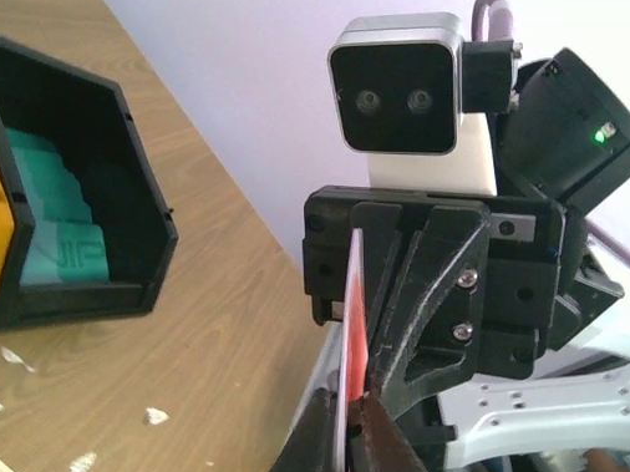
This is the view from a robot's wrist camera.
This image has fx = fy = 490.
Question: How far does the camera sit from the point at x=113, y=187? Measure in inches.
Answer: 15.2 in or so.

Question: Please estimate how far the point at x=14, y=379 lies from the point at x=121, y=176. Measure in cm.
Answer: Around 16.0 cm.

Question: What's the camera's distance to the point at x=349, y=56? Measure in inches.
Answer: Close to 6.1 in.

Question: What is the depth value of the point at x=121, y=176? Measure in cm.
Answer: 38.2 cm from the camera.

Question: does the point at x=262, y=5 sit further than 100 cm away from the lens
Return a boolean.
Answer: false

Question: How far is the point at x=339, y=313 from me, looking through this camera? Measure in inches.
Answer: Roughly 8.6 in.

